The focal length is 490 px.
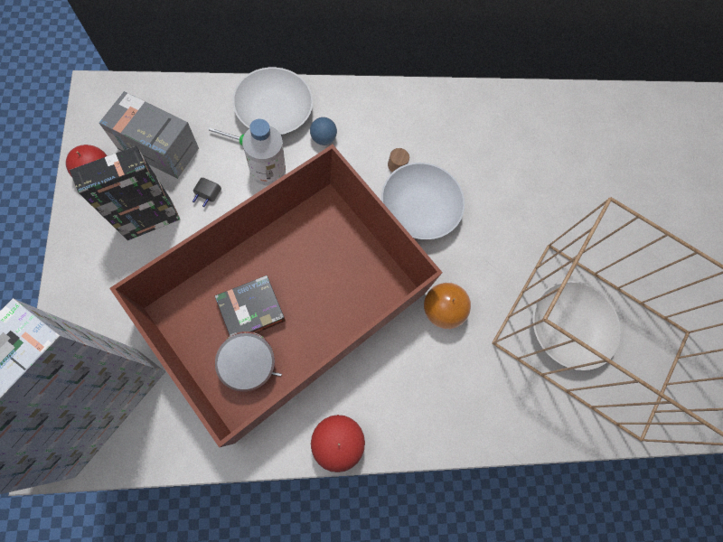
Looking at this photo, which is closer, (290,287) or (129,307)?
(129,307)

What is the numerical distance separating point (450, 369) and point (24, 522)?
114.4 cm

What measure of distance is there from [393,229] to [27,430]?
0.514m

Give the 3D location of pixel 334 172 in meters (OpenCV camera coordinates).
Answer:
(-0.044, -0.163, 0.807)

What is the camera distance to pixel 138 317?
2.220ft

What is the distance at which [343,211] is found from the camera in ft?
2.788

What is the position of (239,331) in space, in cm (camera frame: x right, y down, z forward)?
(-18.7, 9.2, 74.6)

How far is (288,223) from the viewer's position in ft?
2.738

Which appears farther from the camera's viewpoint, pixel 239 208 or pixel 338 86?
pixel 338 86

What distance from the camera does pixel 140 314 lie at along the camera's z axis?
2.308 feet

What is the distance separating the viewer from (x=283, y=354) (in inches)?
30.26

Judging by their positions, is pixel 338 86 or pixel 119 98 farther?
pixel 338 86

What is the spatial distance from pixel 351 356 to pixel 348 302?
0.088m

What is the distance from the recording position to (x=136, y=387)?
2.240 ft

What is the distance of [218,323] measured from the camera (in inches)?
30.48

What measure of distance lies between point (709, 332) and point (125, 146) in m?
1.046

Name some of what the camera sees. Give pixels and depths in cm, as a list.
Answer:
- can [244,361]: 71.0 cm
- box [126,192]: 68.5 cm
- bottle [264,152]: 76.4 cm

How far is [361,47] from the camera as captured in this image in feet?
3.432
